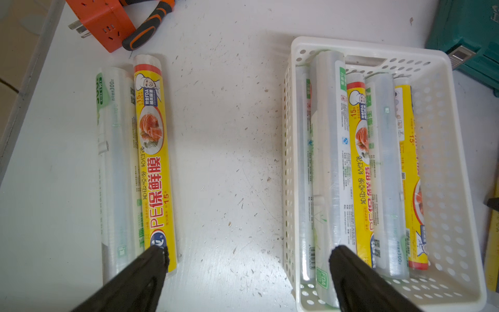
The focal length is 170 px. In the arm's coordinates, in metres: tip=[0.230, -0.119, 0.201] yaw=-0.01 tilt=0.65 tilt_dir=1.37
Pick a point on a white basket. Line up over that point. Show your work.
White basket: at (453, 288)
Where the gripper would land: (232, 209)
Error right in the picture: about 0.301 m
Error up in the picture: about -0.098 m
Picture right, in the arm's axes = (cos(yaw), sin(yaw)) = (cos(-0.01), sin(-0.01)) = (1.000, -0.010)
Picture up, in the arm's axes = (-sin(yaw), cos(yaw)) = (0.010, 1.000)
Move = error right * picture right + error up * picture up = 0.301 * (1.000, -0.010) + (-0.098) * (0.010, 1.000) = (0.300, -0.101) m
Target = tip + move = (0.230, -0.119) + (0.300, -0.101) = (0.530, -0.220) m
Distance to move = sqrt(0.300^2 + (-0.101)^2) = 0.317 m
Lined up to begin with (within 0.02 m)? 0.317 >= 0.02, so no
